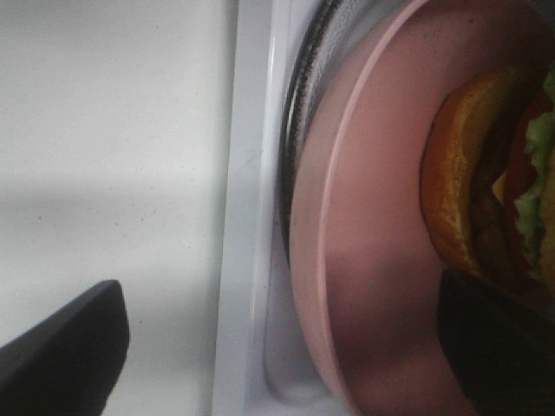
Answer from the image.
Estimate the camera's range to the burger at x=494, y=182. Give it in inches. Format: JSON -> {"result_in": 6.9}
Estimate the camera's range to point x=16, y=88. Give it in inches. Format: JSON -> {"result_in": 6.0}
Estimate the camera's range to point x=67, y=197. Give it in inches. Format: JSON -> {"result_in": 6.5}
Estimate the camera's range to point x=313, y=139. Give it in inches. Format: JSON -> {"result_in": 5.9}
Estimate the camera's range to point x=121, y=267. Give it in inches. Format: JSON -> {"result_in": 7.2}
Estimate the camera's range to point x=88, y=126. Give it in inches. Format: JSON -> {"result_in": 6.6}
